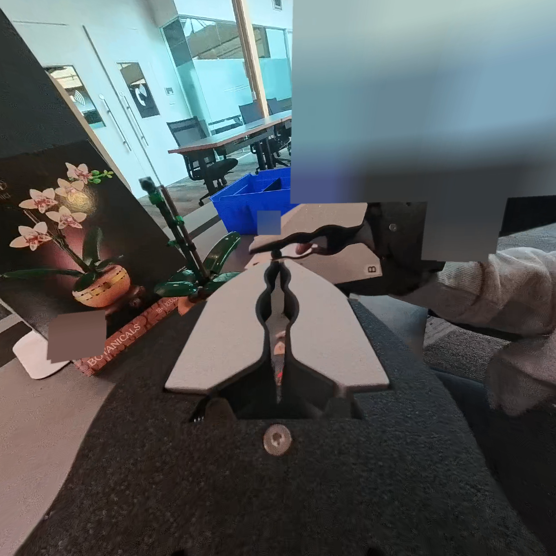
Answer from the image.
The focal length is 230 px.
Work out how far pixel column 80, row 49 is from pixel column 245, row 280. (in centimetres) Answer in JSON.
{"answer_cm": 546.3}

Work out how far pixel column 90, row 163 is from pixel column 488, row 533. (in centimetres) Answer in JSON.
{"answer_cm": 45.0}

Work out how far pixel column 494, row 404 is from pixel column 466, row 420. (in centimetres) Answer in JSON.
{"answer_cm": 4.0}

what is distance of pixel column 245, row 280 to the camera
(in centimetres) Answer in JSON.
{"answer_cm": 10.8}

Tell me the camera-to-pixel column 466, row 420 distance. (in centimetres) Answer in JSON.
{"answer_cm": 30.2}

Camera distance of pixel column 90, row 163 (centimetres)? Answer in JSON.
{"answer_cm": 31.9}

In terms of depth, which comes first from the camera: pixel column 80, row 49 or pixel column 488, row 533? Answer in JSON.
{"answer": "pixel column 488, row 533"}

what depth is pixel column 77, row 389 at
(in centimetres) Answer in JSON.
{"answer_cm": 30.5}

